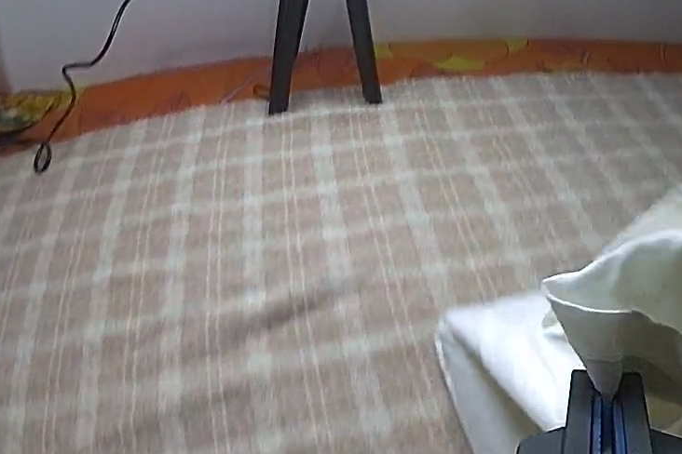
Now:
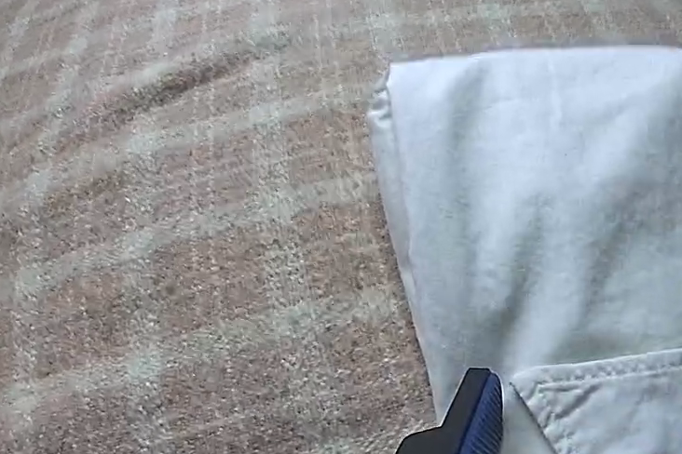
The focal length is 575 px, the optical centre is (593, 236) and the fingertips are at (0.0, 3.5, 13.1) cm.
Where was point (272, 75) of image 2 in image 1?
[356, 313]
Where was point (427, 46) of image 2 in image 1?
[470, 290]
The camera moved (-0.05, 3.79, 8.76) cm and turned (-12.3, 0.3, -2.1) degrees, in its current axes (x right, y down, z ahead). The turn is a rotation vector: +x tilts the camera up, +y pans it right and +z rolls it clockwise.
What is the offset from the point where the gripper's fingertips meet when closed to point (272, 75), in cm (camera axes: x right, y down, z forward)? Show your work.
Match in image 1: (356, 313)
Lens distortion: too large to triangulate
Depth by eye ~ 19.1 cm
Right of the camera ~ -12.4 cm
Down from the camera ~ -6.2 cm
From the fingertips = (right, down, depth) - fingertips = (-12.4, -6.2, 19.1) - (0.0, 3.5, 13.1) = (-12.4, -9.7, 6.0) cm
Between the fingers? no
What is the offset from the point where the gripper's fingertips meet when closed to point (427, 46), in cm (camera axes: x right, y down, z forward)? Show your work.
Match in image 1: (470, 290)
Lens distortion: too large to triangulate
Depth by eye ~ 21.3 cm
Right of the camera ~ -6.6 cm
Down from the camera ~ -7.5 cm
From the fingertips = (right, down, depth) - fingertips = (-6.6, -7.5, 21.3) - (0.0, 3.5, 13.1) = (-6.6, -11.0, 8.2) cm
Between the fingers? no
